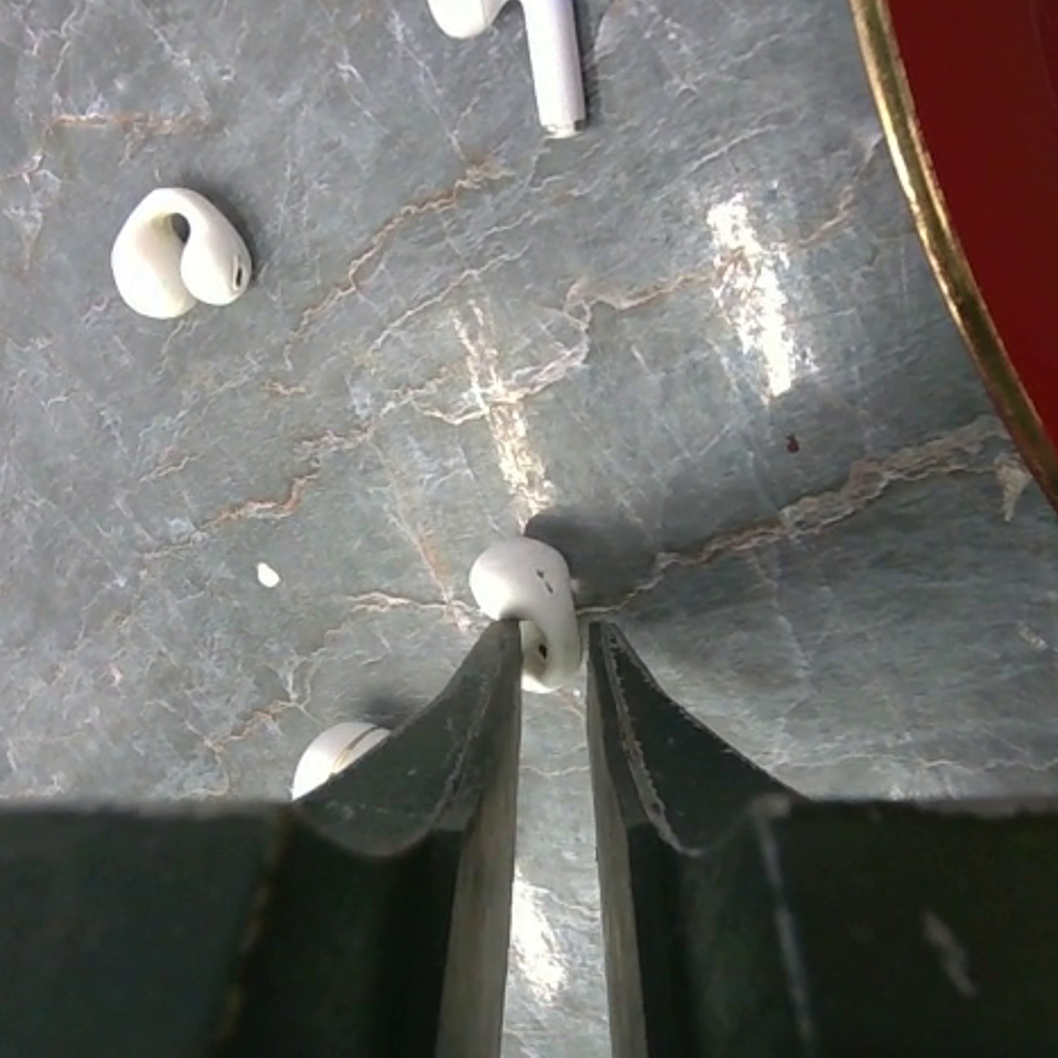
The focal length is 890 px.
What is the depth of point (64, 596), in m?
0.265
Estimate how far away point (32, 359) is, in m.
0.220
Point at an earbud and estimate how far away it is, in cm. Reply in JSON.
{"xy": [166, 275], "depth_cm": 16.6}
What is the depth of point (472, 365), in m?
0.148
